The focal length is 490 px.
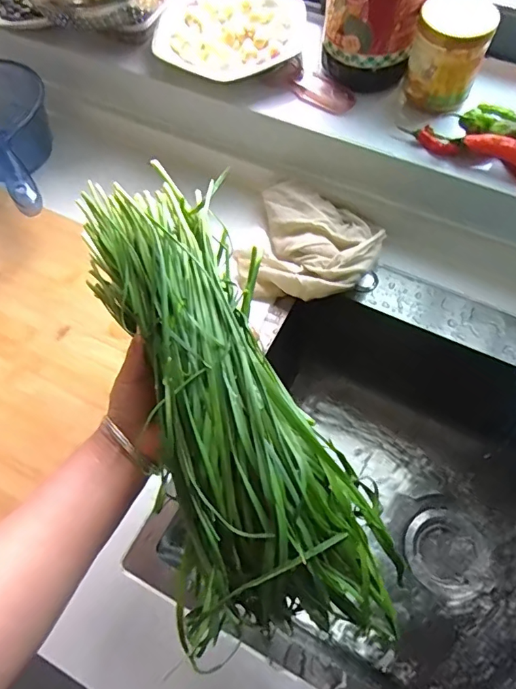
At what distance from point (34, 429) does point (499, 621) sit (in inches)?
23.81

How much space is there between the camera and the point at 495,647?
617 mm

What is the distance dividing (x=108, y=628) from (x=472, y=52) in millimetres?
693

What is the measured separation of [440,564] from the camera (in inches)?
26.54

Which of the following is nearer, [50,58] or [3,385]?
[3,385]

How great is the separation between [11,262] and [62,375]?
0.606 ft

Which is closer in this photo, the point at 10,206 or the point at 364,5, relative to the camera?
the point at 364,5

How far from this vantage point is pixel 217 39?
0.660 metres

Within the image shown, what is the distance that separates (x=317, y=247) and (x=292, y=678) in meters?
0.442

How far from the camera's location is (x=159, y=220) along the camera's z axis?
1.160 ft

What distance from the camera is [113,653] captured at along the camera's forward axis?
44.9 centimetres

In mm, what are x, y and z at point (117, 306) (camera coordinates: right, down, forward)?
(-117, -32, 409)

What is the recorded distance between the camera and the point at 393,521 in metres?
0.704

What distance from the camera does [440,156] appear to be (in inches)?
22.42

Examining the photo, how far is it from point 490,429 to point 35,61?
840 mm

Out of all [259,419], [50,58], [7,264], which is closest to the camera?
[259,419]

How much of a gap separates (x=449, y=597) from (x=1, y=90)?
0.908 metres

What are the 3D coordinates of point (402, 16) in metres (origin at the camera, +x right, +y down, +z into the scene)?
(0.161, -0.364, 0.541)

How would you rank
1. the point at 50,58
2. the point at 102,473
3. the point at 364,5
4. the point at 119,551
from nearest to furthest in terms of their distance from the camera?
the point at 102,473 < the point at 119,551 < the point at 364,5 < the point at 50,58

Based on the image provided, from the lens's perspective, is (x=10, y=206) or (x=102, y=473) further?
(x=10, y=206)

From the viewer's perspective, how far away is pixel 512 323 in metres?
0.602

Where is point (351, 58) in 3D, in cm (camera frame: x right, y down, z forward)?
(11.2, -34.3, 58.3)

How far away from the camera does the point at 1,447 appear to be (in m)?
0.516
